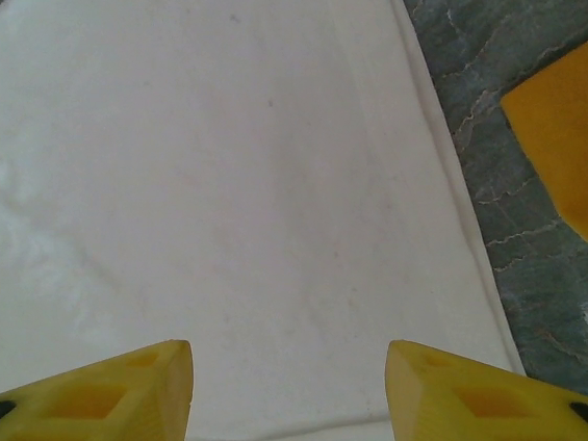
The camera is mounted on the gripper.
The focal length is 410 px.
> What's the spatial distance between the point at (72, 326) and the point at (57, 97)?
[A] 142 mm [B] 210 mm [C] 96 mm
A
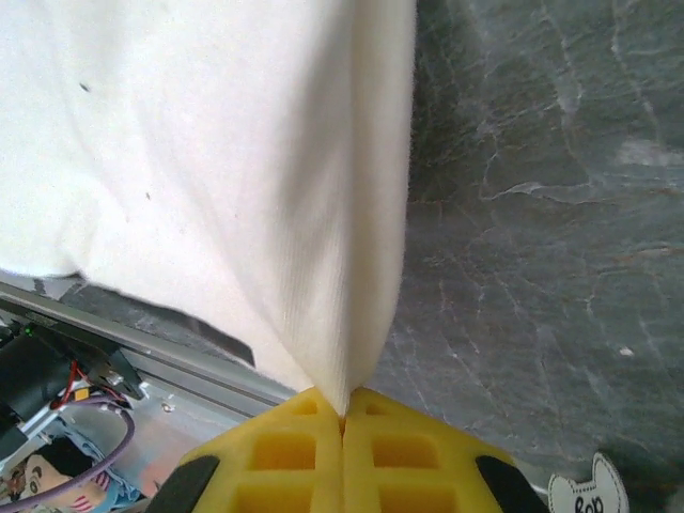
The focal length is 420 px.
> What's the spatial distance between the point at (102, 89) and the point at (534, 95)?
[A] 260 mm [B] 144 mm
B
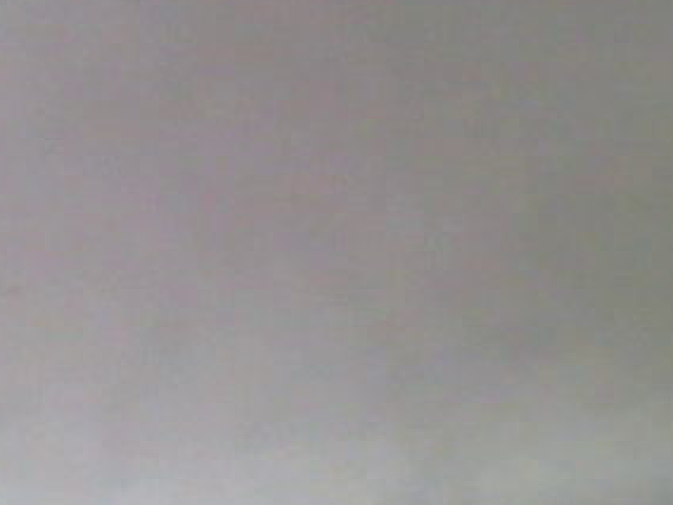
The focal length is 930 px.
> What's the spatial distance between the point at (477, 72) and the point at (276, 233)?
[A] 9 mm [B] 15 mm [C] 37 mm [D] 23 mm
C
